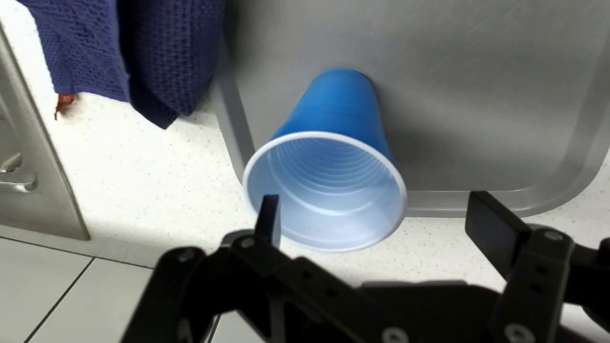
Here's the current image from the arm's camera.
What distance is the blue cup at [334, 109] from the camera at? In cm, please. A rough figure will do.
19 centimetres

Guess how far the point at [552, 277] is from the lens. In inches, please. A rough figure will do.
3 inches

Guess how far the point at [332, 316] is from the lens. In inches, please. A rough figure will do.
3 inches

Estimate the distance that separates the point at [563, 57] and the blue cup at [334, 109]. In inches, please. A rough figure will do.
7 inches

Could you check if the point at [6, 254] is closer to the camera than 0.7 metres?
Yep

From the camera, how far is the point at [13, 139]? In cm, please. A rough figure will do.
42 centimetres

